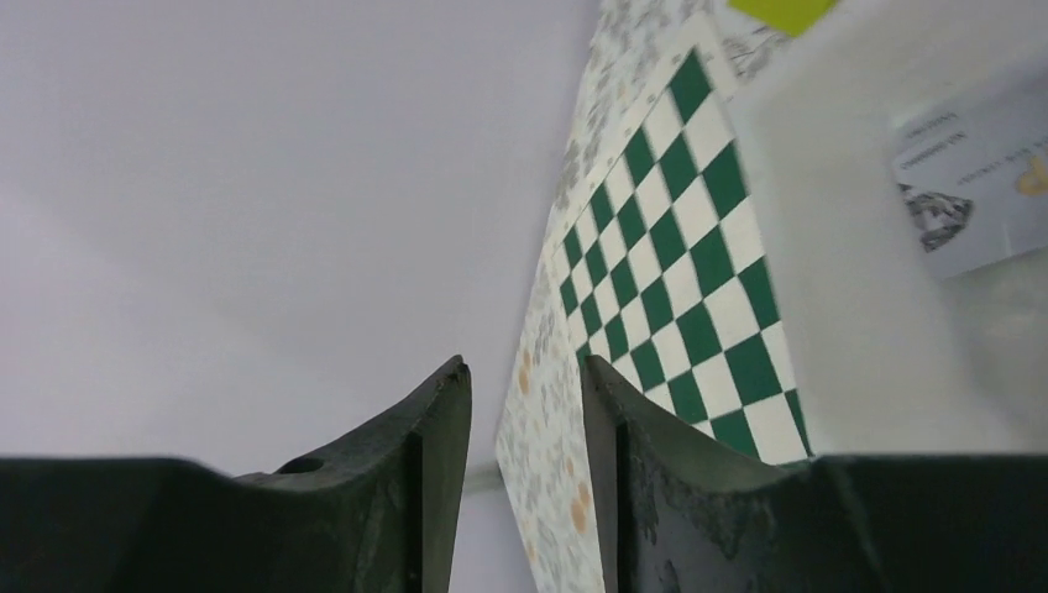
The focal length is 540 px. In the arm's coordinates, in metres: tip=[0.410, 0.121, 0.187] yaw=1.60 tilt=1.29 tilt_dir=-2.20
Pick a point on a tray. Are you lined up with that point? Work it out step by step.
Tray: pixel (840, 247)
Spot straight below the gripper: (870, 320)
Offset right in the picture ≈ -0.013 m
Offset up in the picture ≈ 0.025 m
Picture right, in the arm's axes = (cos(yaw), sin(yaw)) = (cos(1.60), sin(1.60)) = (-0.029, 1.000)
Picture up, in the arm's axes = (-sin(yaw), cos(yaw)) = (-1.000, -0.029)
Move = offset right · picture right + offset up · picture up = -0.013 · (-0.029, 1.000) + 0.025 · (-1.000, -0.029) = (-0.025, -0.014) m
New position = tip + move = (0.410, 0.121) + (-0.025, -0.014) = (0.385, 0.107) m
Length of the move = √((-0.025)² + (-0.014)²) = 0.029 m
Lined up (within 0.02 m)? 0.029 ≥ 0.02, so no
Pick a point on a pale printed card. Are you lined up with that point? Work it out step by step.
Pale printed card: pixel (976, 173)
Spot straight below the gripper: (870, 320)
Offset right in the picture ≈ 0.000 m
Offset up in the picture ≈ 0.052 m
Picture right, in the arm's axes = (cos(yaw), sin(yaw)) = (cos(1.60), sin(1.60)) = (-0.029, 1.000)
Picture up, in the arm's axes = (-sin(yaw), cos(yaw)) = (-1.000, -0.029)
Move = offset right · picture right + offset up · picture up = 0.000 · (-0.029, 1.000) + 0.052 · (-1.000, -0.029) = (-0.052, -0.002) m
New position = tip + move = (0.410, 0.121) + (-0.052, -0.002) = (0.358, 0.119) m
Length of the move = √((-0.052)² + (-0.002)²) = 0.052 m
Lined up (within 0.02 m)? 0.052 ≥ 0.02, so no
